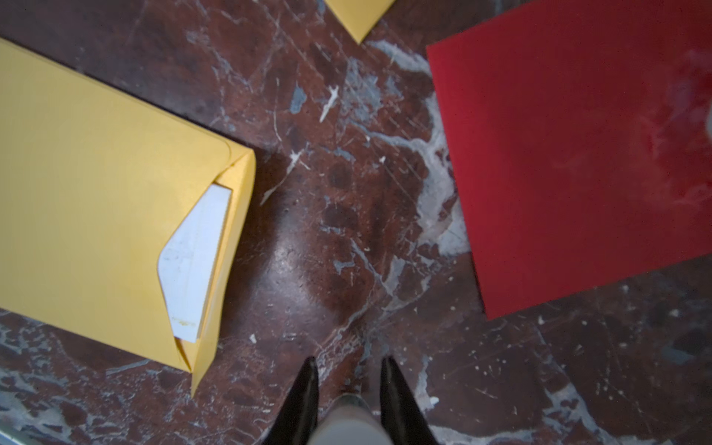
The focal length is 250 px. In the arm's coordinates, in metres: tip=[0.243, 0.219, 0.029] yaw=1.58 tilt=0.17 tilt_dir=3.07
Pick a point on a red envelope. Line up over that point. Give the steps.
Red envelope: pixel (577, 154)
Where the gripper would land: (348, 321)
Offset right in the image ~ 0.085 m
Offset up in the image ~ 0.072 m
Image right, in the arm's axes = (cos(yaw), sin(yaw)) = (cos(1.58), sin(1.58)) = (-0.009, 1.000)
Image up, in the arm's axes = (-sin(yaw), cos(yaw)) = (-1.000, -0.009)
Move = offset right * image right + offset up * image up = 0.085 * (-0.009, 1.000) + 0.072 * (-1.000, -0.009) = (-0.073, 0.084) m
New position = tip + move = (0.243, 0.219) + (-0.073, 0.084) = (0.170, 0.303) m
Length of the move = sqrt((-0.073)**2 + 0.084**2) = 0.111 m
Lined up before the move (within 0.02 m)? 0.111 >= 0.02, so no
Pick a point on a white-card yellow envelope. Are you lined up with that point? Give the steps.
White-card yellow envelope: pixel (96, 193)
Where the gripper would land: (348, 321)
Offset right in the image ~ -0.100 m
Offset up in the image ~ 0.058 m
Image right, in the arm's axes = (cos(yaw), sin(yaw)) = (cos(1.58), sin(1.58)) = (-0.009, 1.000)
Image up, in the arm's axes = (-sin(yaw), cos(yaw)) = (-1.000, -0.009)
Move = offset right * image right + offset up * image up = -0.100 * (-0.009, 1.000) + 0.058 * (-1.000, -0.009) = (-0.057, -0.101) m
New position = tip + move = (0.243, 0.219) + (-0.057, -0.101) = (0.186, 0.118) m
Length of the move = sqrt((-0.057)**2 + (-0.101)**2) = 0.116 m
Lined up (within 0.02 m)? 0.116 >= 0.02, so no
